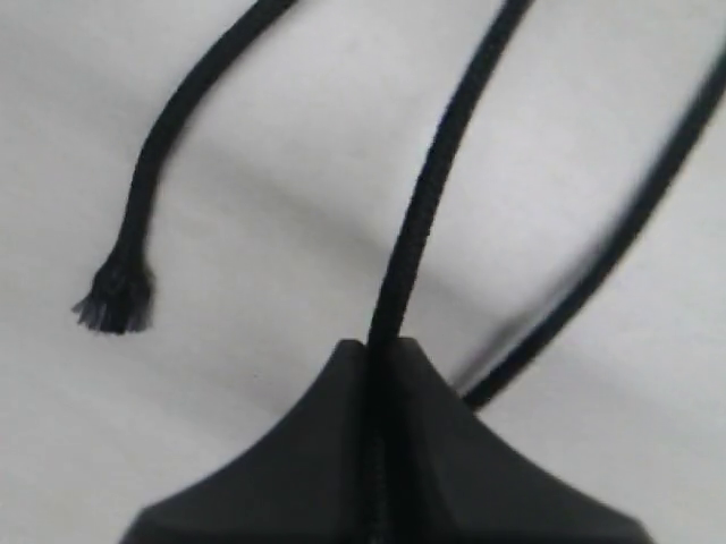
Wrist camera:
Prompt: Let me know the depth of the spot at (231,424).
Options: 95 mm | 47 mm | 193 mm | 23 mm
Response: 193 mm

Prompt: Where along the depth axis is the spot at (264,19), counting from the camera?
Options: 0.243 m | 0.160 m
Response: 0.160 m

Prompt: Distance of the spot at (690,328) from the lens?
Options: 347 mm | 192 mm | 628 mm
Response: 192 mm

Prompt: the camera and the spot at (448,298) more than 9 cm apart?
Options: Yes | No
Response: Yes

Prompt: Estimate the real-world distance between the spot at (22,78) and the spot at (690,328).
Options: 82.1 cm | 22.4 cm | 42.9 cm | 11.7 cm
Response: 22.4 cm

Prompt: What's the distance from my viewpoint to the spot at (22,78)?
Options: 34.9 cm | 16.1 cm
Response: 16.1 cm

